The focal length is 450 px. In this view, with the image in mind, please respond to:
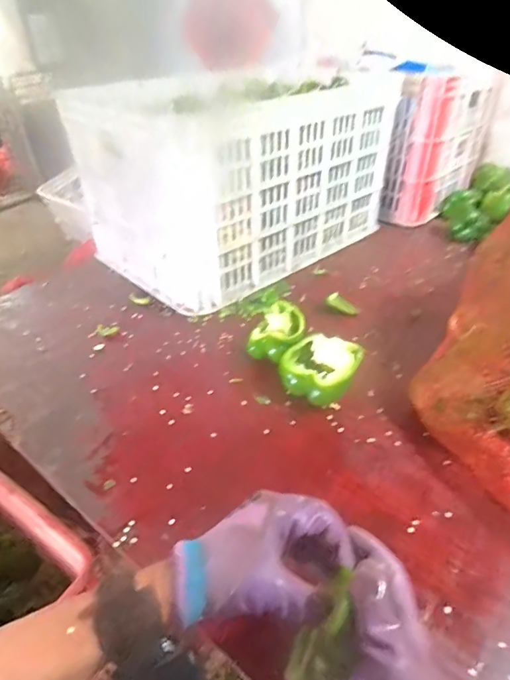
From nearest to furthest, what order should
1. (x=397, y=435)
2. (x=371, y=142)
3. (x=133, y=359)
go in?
(x=397, y=435)
(x=133, y=359)
(x=371, y=142)

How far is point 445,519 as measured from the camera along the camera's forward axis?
0.423 m

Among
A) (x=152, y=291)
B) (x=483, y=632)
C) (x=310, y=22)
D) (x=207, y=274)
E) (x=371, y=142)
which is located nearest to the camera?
(x=483, y=632)

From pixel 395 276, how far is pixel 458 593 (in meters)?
0.542

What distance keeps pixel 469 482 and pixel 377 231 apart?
25.40 inches

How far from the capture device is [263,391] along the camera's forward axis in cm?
55.3

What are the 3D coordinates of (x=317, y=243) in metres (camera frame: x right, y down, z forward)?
(0.118, -0.182, 0.839)

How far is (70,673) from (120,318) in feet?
1.684

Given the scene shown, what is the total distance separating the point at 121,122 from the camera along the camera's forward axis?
76.5 cm

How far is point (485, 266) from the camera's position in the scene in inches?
22.12

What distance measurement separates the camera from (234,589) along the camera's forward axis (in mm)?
278

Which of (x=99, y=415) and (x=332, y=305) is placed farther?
(x=332, y=305)

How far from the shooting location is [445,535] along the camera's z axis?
411mm

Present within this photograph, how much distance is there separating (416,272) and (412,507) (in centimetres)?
49.2

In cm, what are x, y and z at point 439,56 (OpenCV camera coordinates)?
(52.1, -80.1, 125.6)

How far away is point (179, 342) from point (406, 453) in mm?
337

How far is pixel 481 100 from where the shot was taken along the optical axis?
40.35 inches

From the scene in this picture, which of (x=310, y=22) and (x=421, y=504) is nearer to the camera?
(x=421, y=504)

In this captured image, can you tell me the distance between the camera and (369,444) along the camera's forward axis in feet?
1.604

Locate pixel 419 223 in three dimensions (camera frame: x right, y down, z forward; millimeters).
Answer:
(363, -258, 981)

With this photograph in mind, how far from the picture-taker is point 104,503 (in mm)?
439

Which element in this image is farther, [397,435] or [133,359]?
[133,359]

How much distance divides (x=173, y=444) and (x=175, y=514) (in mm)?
85
